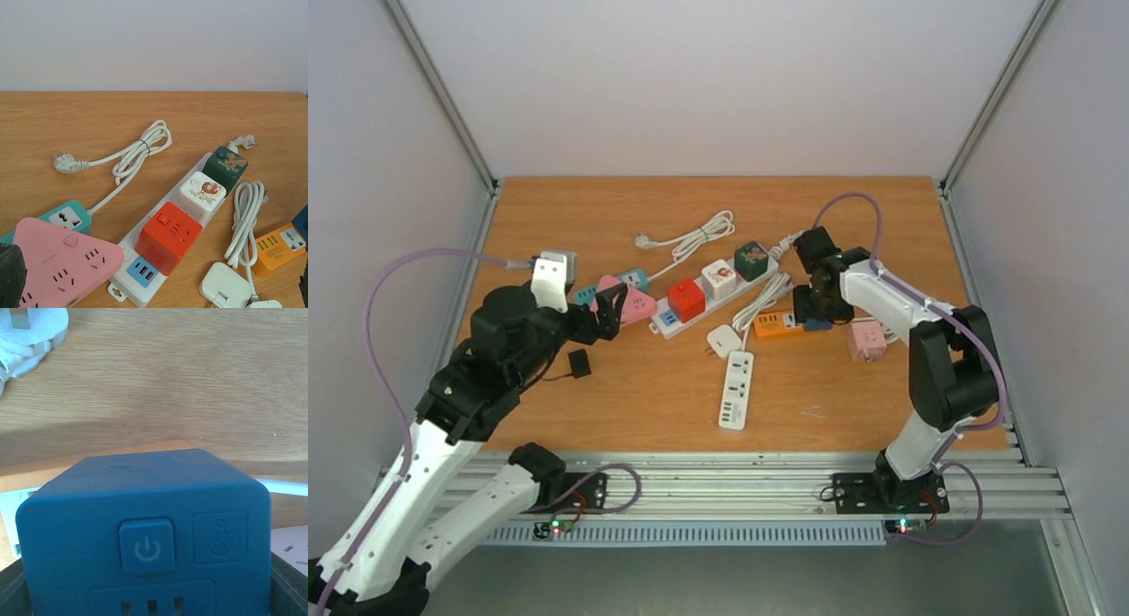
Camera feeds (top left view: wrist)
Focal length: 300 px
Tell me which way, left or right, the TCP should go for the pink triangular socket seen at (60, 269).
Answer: Left.
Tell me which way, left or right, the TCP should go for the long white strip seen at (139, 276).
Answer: Left.
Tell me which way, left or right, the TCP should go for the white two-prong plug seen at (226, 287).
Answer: Right.
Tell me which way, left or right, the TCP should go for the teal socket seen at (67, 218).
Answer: Left.
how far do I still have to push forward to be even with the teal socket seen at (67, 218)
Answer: About 25.7 centimeters.
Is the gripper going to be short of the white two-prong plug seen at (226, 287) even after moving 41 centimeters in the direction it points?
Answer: No.
